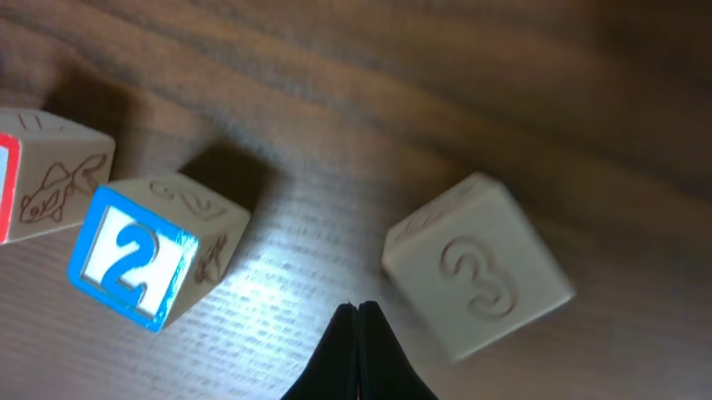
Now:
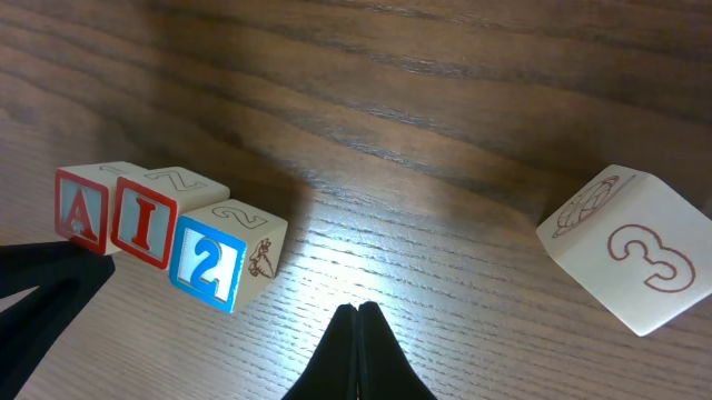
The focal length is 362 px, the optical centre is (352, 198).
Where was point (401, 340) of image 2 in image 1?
hidden
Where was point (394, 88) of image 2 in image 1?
[340, 18]
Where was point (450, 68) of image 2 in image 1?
out of view
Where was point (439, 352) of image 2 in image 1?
hidden
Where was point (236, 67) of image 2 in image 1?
out of view
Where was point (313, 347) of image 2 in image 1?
[222, 350]
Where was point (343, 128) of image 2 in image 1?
[273, 66]
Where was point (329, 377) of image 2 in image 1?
on the gripper
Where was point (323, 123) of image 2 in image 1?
[247, 59]
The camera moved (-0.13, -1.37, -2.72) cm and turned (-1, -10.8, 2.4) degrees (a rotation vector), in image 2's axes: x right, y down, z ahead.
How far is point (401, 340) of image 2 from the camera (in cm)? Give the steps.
Match in image 1: hidden, so can't triangulate
Depth ≈ 14.3 cm
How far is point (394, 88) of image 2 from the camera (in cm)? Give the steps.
Match in image 1: (340, 18)
Lens distortion: small
With the camera's turn undone = (340, 18) rotated by (1, 10.8, -2.4) degrees = (401, 7)
Parallax in y = 7 − 88 = -81 px
Pixels from centre = 7 − 198 = -191 px
Depth = (focal length × move down − pixels from centre × move ahead) ÷ parallax = (362 × (-1.37) − (-191) × (-2.72)) ÷ (-81) = (-495.94 − 519.52) ÷ (-81) = -1015.46 ÷ (-81) = 12.5 cm
